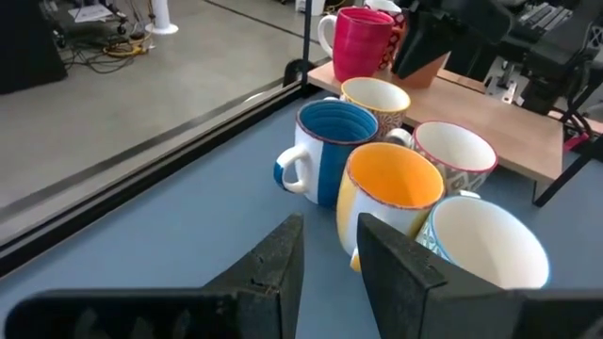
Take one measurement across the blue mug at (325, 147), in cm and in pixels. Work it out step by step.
Actual size ≈ 11.5 cm
Edge pixels: (305, 194), (346, 102)
Size in the image = √((346 − 305)² + (194 − 102)²) = 101 px
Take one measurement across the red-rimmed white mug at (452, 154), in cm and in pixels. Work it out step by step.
Actual size ≈ 8.4 cm
Edge pixels: (419, 125), (483, 181)
Size in the image = √((483 − 419)² + (181 − 125)²) = 85 px
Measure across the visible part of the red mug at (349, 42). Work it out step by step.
Actual size ≈ 10.9 cm
Edge pixels: (323, 48), (390, 35)
Size in the image = √((390 − 323)² + (48 − 35)²) = 68 px
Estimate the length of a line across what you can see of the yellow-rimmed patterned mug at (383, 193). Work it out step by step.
Actual size ≈ 10.0 cm
Edge pixels: (337, 221), (432, 165)
Size in the image = √((432 − 337)² + (221 − 165)²) = 110 px
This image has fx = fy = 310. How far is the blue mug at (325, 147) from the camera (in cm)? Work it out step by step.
Depth = focal length × actual size ÷ size in the image = 310 × 11.5 ÷ 101 = 35.3 cm
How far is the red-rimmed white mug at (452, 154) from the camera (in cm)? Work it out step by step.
Depth = focal length × actual size ÷ size in the image = 310 × 8.4 ÷ 85 = 30.6 cm
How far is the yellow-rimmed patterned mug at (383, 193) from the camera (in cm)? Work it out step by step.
Depth = focal length × actual size ÷ size in the image = 310 × 10.0 ÷ 110 = 28.2 cm
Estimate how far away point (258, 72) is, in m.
2.697
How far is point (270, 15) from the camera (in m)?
3.974
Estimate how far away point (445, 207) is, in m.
0.241
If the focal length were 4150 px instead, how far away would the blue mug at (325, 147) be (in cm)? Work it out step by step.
Depth = focal length × actual size ÷ size in the image = 4150 × 11.5 ÷ 101 = 472.5 cm
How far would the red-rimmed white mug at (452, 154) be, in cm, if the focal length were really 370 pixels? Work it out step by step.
Depth = focal length × actual size ÷ size in the image = 370 × 8.4 ÷ 85 = 36.6 cm
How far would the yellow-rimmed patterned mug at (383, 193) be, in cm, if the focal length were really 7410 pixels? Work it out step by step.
Depth = focal length × actual size ÷ size in the image = 7410 × 10.0 ÷ 110 = 673.6 cm
